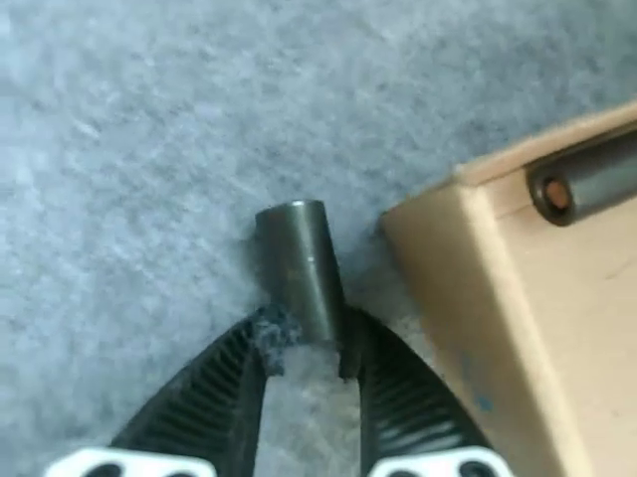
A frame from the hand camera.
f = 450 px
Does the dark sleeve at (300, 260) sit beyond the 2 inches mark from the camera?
Yes

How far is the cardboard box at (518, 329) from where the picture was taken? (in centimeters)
Roughly 7.0 centimeters

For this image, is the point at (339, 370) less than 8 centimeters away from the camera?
No

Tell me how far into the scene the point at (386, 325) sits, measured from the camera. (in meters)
Roughly 0.117 meters

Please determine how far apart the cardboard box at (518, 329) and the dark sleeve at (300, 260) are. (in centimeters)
Roughly 4.6 centimeters

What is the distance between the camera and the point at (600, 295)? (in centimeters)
Roughly 12.1 centimeters

